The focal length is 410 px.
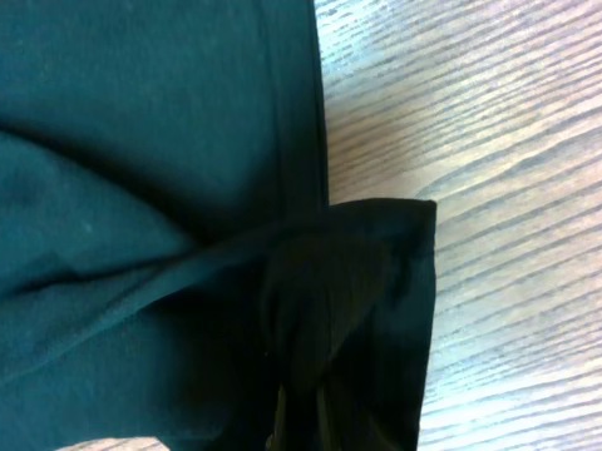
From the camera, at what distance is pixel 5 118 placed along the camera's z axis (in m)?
0.180

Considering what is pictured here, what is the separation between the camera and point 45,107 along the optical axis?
177mm

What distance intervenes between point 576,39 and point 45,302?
0.874ft

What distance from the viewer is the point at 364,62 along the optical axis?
169 mm

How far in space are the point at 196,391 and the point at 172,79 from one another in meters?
0.150

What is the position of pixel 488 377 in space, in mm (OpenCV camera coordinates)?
(97, 78, 209)

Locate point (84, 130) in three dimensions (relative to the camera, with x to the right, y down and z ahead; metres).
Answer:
(-0.096, -0.042, 0.180)

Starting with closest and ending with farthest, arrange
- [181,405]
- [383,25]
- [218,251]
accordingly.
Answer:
[383,25] → [218,251] → [181,405]

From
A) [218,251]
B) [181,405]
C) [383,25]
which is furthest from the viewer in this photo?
[181,405]

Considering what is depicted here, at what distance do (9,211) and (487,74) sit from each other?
0.222 metres

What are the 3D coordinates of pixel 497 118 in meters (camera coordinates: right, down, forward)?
(0.084, -0.046, 0.172)

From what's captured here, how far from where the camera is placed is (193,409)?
0.207 meters

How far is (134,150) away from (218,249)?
5.8 cm

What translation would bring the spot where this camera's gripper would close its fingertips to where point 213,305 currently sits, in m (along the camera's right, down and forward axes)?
(-0.042, 0.004, 0.103)

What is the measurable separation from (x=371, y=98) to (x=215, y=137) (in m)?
0.069

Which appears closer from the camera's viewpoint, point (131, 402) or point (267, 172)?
point (267, 172)

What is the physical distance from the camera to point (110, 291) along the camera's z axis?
7.69 inches

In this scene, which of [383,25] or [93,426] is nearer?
[383,25]

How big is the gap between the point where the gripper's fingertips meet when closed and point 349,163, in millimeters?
109

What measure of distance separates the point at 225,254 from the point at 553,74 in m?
0.159

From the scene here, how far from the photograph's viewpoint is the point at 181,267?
189 mm

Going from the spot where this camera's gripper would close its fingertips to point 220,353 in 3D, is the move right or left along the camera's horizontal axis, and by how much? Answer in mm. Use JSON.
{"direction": "left", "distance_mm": 40}

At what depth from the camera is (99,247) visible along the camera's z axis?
0.190 meters

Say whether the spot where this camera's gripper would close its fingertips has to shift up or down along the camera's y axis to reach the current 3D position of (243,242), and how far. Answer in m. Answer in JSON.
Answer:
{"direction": "up", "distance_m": 0.027}

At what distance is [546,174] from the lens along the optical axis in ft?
0.583

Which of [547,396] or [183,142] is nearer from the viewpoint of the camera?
[183,142]

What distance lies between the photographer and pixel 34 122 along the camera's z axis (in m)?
0.180
